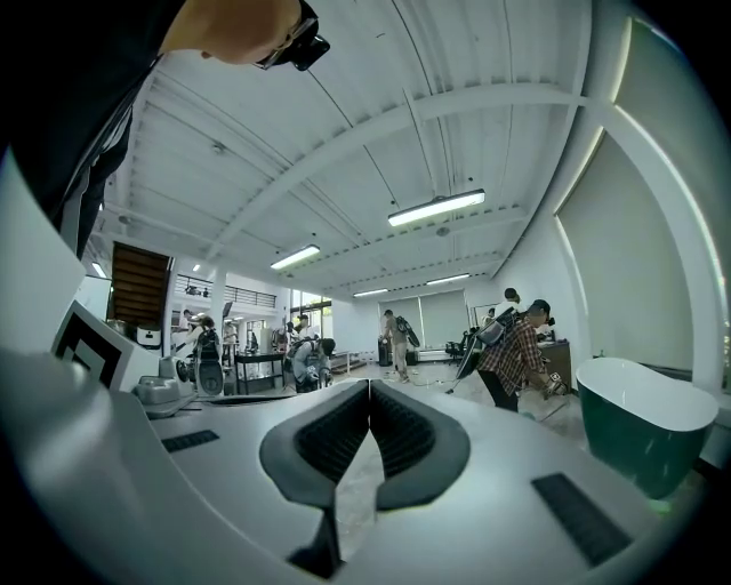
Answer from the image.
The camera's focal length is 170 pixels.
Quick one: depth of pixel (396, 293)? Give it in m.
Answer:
about 4.966 metres
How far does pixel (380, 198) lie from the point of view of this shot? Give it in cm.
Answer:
about 214.2 centimetres
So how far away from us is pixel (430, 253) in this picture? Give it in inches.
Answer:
about 151.3 inches
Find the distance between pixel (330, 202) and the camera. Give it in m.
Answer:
about 2.158 metres
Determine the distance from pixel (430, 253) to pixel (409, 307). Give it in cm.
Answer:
about 177.9 centimetres
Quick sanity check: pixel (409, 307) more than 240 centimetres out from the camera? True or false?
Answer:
true
